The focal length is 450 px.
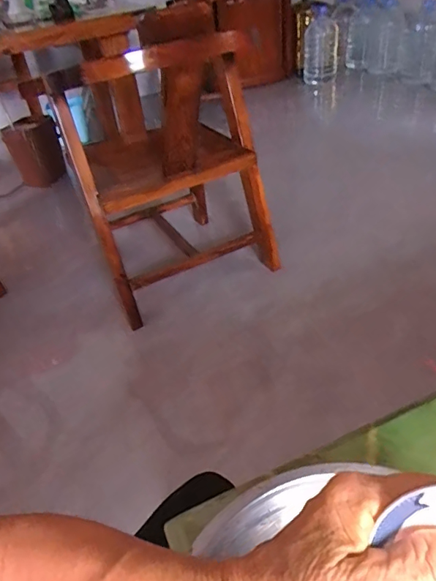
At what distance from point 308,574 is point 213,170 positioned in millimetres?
1148

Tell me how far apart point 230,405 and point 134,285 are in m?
0.52

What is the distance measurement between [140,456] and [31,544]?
31.55 inches

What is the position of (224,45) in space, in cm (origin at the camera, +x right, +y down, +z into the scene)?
(1.5, -58.6, 105.2)

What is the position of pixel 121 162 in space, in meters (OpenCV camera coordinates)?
(-0.308, -0.410, 1.411)

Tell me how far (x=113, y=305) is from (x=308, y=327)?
0.66m

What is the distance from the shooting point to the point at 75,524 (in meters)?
0.27

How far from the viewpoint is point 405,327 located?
1223mm

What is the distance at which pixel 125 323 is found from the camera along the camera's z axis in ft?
4.69

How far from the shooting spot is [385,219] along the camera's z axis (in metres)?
1.69

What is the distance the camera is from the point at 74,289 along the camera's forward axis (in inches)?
65.58

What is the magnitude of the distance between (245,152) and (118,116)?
3.929ft

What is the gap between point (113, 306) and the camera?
1.52 m

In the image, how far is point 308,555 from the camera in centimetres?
19.1

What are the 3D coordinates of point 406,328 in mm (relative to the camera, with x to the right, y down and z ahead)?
(508, 101, 1224)

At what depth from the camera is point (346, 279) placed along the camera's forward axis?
143.2 centimetres

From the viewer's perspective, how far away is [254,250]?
4.907 ft

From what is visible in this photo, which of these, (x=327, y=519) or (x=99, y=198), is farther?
(x=99, y=198)

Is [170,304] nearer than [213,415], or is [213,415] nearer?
[213,415]

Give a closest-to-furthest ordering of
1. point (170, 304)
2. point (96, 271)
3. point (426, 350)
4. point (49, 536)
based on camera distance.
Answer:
point (49, 536) < point (426, 350) < point (170, 304) < point (96, 271)

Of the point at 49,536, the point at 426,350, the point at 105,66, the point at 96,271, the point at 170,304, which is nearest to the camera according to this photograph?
the point at 49,536

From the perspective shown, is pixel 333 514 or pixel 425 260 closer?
pixel 333 514

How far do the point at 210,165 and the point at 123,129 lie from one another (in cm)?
119.7
